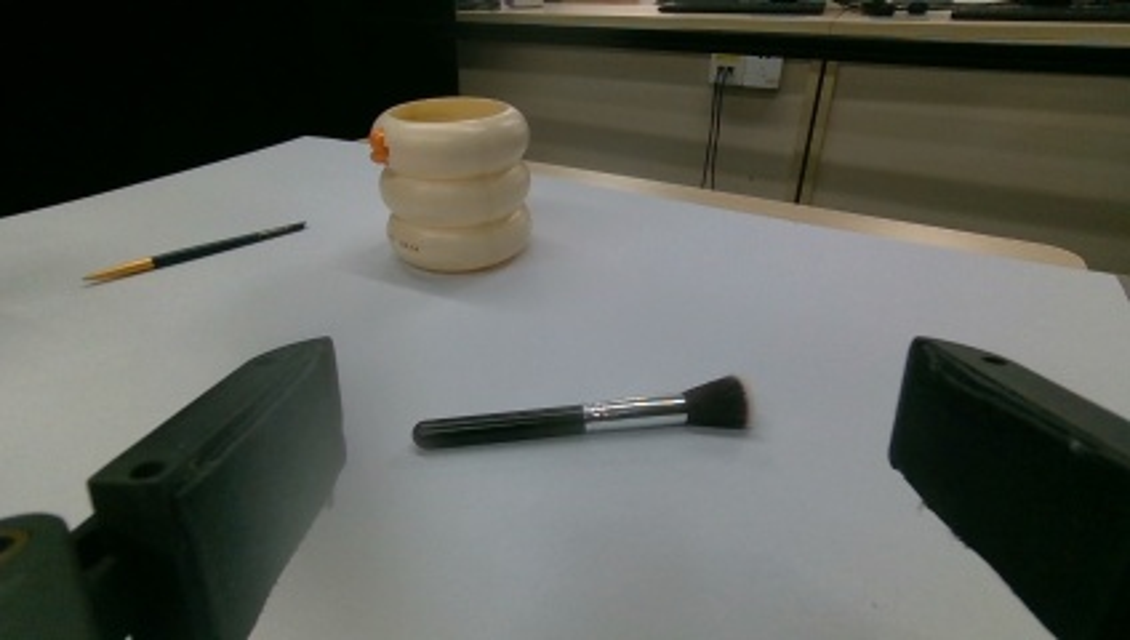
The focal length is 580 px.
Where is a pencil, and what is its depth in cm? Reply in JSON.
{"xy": [206, 249], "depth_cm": 42.1}
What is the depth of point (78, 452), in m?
0.250
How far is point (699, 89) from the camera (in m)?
1.512
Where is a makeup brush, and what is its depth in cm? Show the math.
Location: (712, 406)
Opposite edges: (418, 423), (748, 401)
Apparent span = sqrt((748 - 418)**2 + (423 - 401)**2) = 331 px
Physical span ~ 14.5 cm
Distance = focal length * physical span / apparent span = 580 * 14.5 / 331 = 25.4 cm
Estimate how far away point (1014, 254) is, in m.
0.451
